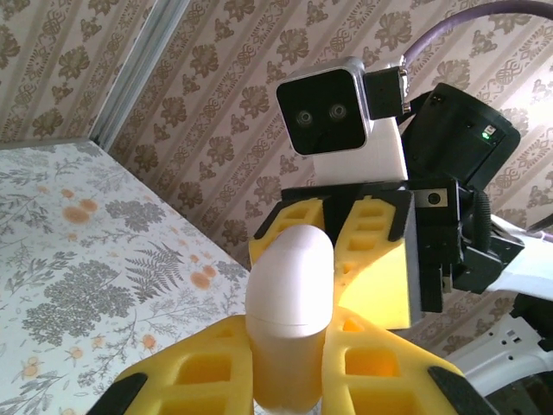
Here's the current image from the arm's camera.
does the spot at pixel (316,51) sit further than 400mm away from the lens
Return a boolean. True
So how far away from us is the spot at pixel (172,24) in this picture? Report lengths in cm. Roughly 71.1cm from the viewpoint.
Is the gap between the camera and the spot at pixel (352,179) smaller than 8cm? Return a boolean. False
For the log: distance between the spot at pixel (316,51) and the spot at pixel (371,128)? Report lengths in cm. Around 56.4cm, point to point.
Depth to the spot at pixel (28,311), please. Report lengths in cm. I'd say 39.5cm.
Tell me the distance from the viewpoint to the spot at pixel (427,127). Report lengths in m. Around 0.226m.
